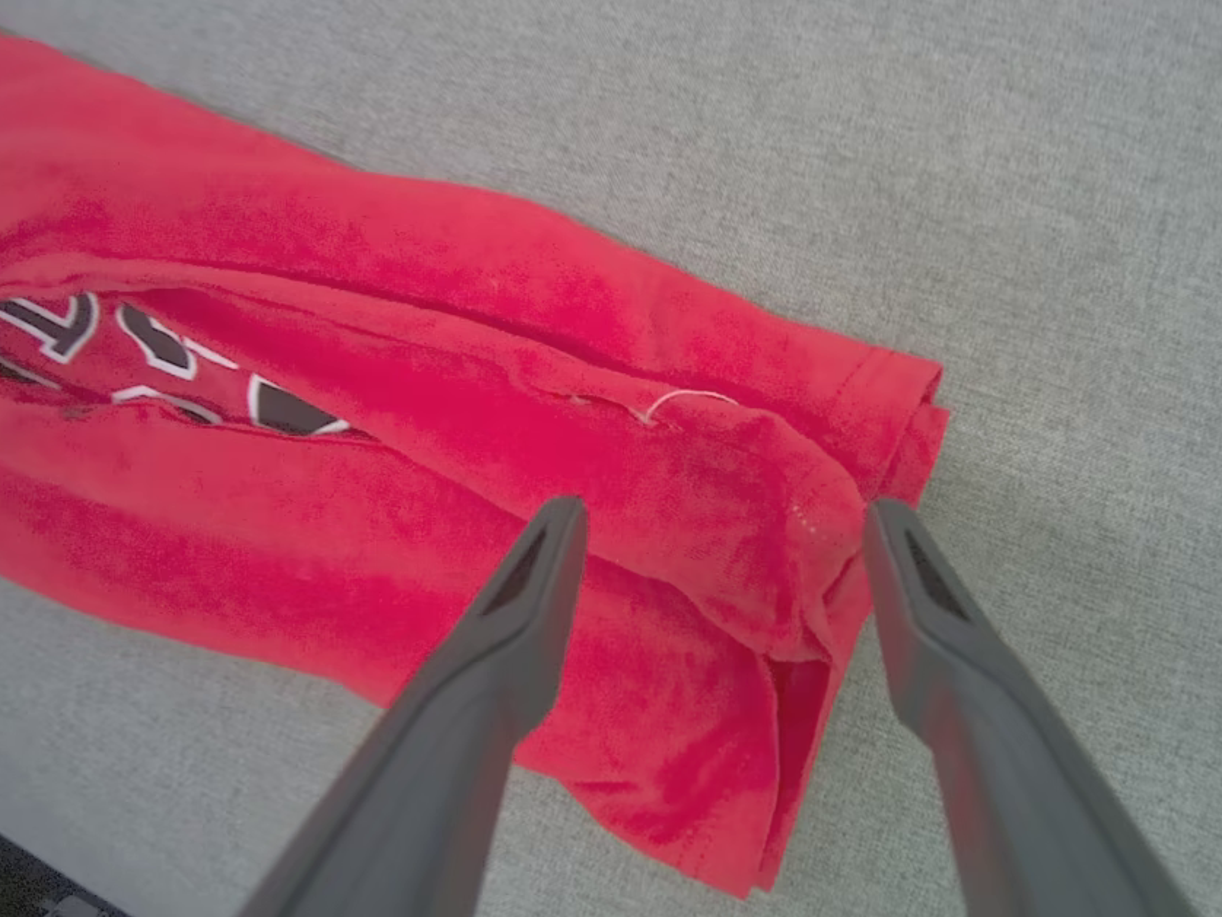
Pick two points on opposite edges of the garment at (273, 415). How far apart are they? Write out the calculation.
Actual span ≈ 12.9 cm
Edge pixels: (183, 640), (370, 173)
Span in the image = √((370 − 183)² + (640 − 173)²) = 503 px
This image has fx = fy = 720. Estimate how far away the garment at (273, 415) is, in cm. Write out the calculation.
Depth = focal length × actual span / span in the image = 720 × 12.9 / 503 = 18.5 cm
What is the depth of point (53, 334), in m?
0.206
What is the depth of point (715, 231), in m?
0.193
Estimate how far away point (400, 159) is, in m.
0.207
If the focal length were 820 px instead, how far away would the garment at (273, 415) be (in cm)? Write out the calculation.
Depth = focal length × actual span / span in the image = 820 × 12.9 / 503 = 21.0 cm
